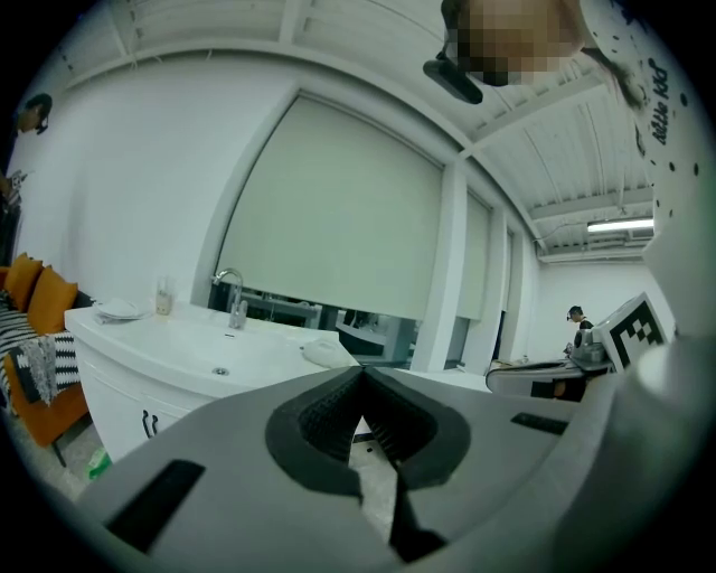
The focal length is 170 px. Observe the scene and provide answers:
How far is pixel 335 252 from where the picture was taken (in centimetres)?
104.2

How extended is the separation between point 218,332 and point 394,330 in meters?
1.432

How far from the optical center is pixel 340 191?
1.046 meters

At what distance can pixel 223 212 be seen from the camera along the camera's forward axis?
0.717 metres

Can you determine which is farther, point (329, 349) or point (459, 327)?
point (459, 327)

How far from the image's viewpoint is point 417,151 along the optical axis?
50.88 inches

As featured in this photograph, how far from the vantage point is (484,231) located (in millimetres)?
1745

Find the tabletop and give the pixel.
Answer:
(212, 350)

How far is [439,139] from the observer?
1.184m

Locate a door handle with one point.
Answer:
(144, 422)

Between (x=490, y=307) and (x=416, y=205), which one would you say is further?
(x=490, y=307)

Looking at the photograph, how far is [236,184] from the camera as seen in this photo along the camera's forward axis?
747 mm

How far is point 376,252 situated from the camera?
1.151 metres

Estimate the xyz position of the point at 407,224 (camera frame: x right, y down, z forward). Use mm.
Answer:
(383, -468, 1252)

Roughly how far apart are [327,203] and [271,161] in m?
0.464

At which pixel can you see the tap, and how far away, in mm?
[237,313], 613 mm

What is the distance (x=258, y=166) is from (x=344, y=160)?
578 mm

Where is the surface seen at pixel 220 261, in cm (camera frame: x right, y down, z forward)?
(-77.4, -12.9, 79.1)

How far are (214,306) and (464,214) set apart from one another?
2064 mm

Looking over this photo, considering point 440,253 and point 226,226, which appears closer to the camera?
point 226,226
